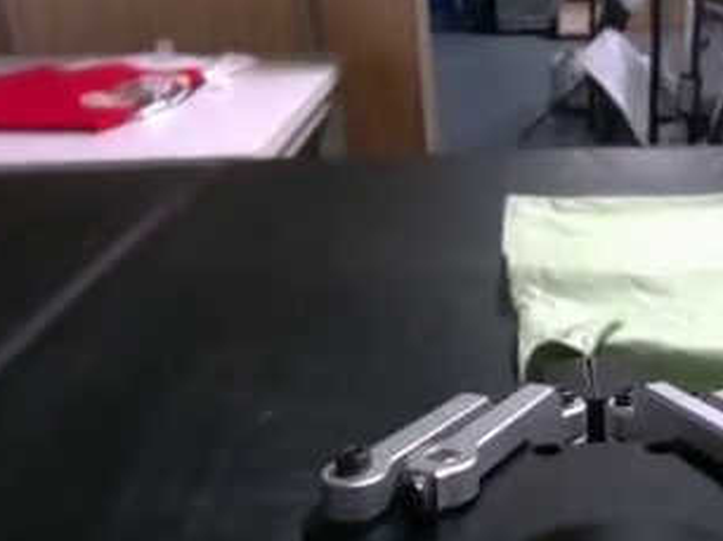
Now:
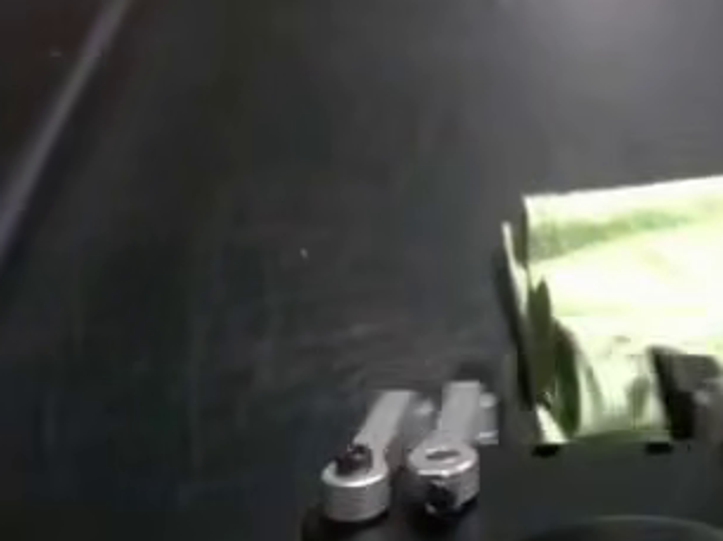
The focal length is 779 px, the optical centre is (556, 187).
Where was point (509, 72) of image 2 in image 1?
[511, 280]
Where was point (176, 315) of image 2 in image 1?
[122, 460]
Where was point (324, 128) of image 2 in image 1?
[322, 313]
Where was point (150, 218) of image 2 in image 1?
[130, 373]
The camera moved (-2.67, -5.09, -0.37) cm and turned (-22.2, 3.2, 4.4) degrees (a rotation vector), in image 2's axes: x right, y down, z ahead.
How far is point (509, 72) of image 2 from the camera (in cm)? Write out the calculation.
Match in image 1: (511, 280)
Lens distortion: small
Without the rotation = (511, 280) rotated by (22.2, -3.2, -4.4) degrees = (460, -22)
Shift in y = -22 - 72 = -94 px
Pixels from centre = -22 - 187 = -209 px
Depth = (focal length * move down - pixels from centre * move ahead) / shift = (779 * (-5.09) - (-209) * (-0.37)) / (-94) = (-3965.11 - 77.33) / (-94) = -4042.44 / (-94) = 43.0 cm
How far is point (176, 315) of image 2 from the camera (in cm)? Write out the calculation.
Match in image 1: (122, 460)
Lens distortion: small
Without the rotation = (122, 460) rotated by (22.2, -3.2, -4.4) degrees = (104, 184)
Shift in y = 184 - 315 = -131 px
Pixels from centre = 184 - 187 = -3 px
Depth = (focal length * move down - pixels from centre * move ahead) / shift = (779 * (-5.09) - (-3) * (-0.37)) / (-131) = (-3965.11 - 1.11) / (-131) = -3966.22 / (-131) = 30.3 cm
